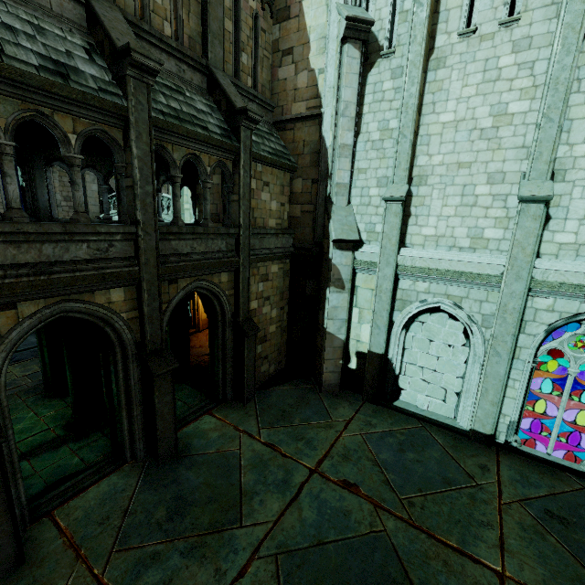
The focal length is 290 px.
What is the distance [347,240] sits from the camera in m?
9.71

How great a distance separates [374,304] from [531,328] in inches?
167

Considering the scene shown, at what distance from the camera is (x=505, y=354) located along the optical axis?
812cm

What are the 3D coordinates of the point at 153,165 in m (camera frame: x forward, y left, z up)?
(6.35, 3.03, 2.75)

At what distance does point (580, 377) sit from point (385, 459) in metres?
5.70

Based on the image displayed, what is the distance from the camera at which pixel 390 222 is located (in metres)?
9.21

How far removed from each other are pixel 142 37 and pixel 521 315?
11.9 m

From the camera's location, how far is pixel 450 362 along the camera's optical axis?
9.55 meters

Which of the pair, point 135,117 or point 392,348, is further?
point 392,348

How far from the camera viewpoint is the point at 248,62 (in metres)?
10.0

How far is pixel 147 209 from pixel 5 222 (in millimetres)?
2360

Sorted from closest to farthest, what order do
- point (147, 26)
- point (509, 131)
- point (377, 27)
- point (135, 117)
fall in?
1. point (135, 117)
2. point (147, 26)
3. point (509, 131)
4. point (377, 27)

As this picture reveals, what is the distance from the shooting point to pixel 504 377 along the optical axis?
8.23m

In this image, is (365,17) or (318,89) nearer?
(365,17)

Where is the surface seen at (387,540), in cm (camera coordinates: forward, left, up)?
(597, -193, -506)

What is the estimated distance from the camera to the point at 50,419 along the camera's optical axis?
9250 mm

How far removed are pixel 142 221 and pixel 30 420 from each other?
793 centimetres

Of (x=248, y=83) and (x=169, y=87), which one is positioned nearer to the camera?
(x=169, y=87)

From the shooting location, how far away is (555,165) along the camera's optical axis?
291 inches

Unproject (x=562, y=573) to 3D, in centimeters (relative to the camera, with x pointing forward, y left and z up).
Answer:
(554, -511, -532)

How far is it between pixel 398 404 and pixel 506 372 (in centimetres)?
364

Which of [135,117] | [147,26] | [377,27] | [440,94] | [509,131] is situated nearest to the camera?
[135,117]

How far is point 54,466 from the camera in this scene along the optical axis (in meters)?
7.55
